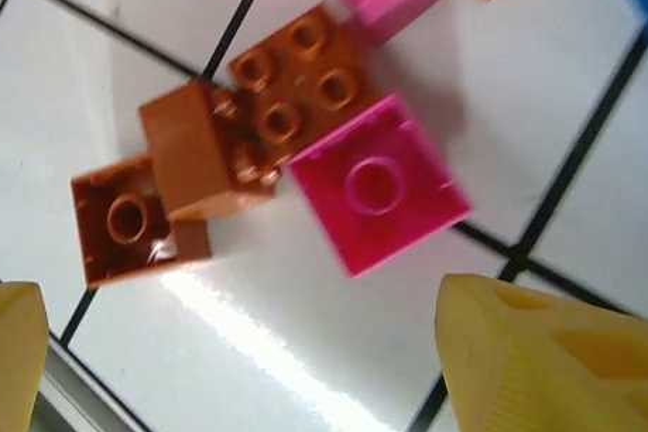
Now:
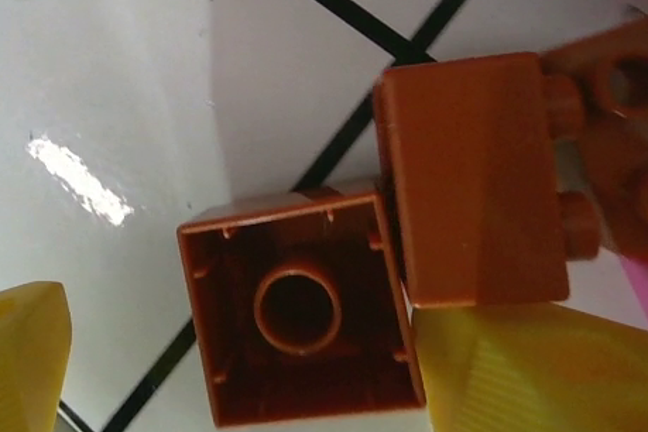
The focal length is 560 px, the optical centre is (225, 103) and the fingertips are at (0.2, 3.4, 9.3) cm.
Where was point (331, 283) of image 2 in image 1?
[142, 204]
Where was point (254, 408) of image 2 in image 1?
[105, 274]
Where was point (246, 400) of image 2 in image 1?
[101, 270]
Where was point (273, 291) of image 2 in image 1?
[116, 211]
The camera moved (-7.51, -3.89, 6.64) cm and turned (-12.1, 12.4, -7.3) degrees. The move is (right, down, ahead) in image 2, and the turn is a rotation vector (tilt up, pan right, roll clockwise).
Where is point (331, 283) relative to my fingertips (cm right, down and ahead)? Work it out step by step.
Same point in image 1: (142, 204)
Lens distortion: small
Without the rotation = (142, 204) rotated by (12.1, -12.4, 7.3) degrees = (9, 67)
Parallax in x = 9 - 331 = -322 px
Pixels from centre = 9 - 225 = -216 px
Depth = (focal length × move right - pixels from centre × move ahead) / parallax = (560 × (-7.51) - (-216) × 6.64) / (-322) = (-4205.6 - (-1434.24)) / (-322) = -2771.36 / (-322) = 8.6 cm
Right of the camera = (x - centre x) × depth / focal length = (331 - 225) × 8.6 / 560 = 1.6 cm
Down from the camera = (y - centre y) × depth / focal length = (283 - 103) × 8.6 / 560 = 2.8 cm
Offset = (right, down, depth) - fingertips = (1.6, 2.8, 8.6) - (0.2, 3.4, 9.3) = (1.4, -0.6, -0.7) cm
Between the fingers? yes
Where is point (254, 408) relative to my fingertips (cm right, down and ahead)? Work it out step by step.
Same point in image 1: (105, 274)
Lens distortion: small
Without the rotation = (105, 274) rotated by (12.1, -12.4, 7.3) degrees = (-37, 134)
Parallax in x = -37 - 254 = -291 px
Pixels from centre = -37 - 225 = -262 px
Depth = (focal length × move right - pixels from centre × move ahead) / parallax = (560 × (-7.51) - (-262) × 6.64) / (-291) = (-4205.6 - (-1739.68)) / (-291) = -2465.92 / (-291) = 8.5 cm
Right of the camera = (x - centre x) × depth / focal length = (254 - 225) × 8.5 / 560 = 0.4 cm
Down from the camera = (y - centre y) × depth / focal length = (408 - 103) × 8.5 / 560 = 4.6 cm
Offset = (right, down, depth) - fingertips = (0.4, 4.6, 8.5) - (0.2, 3.4, 9.3) = (0.2, 1.2, -0.8) cm
Between the fingers? yes
